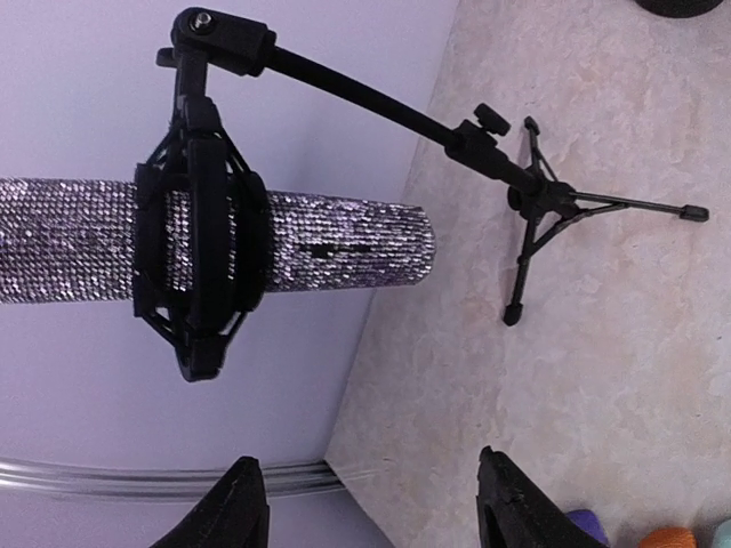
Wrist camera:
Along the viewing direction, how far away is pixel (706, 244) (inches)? 8.3 in.
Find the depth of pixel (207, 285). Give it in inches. 3.8 in.
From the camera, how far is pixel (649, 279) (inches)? 9.7 in.
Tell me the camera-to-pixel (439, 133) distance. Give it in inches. 7.8 in.
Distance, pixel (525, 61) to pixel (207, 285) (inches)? 16.0 in.
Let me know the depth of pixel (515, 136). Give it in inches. 14.4 in.
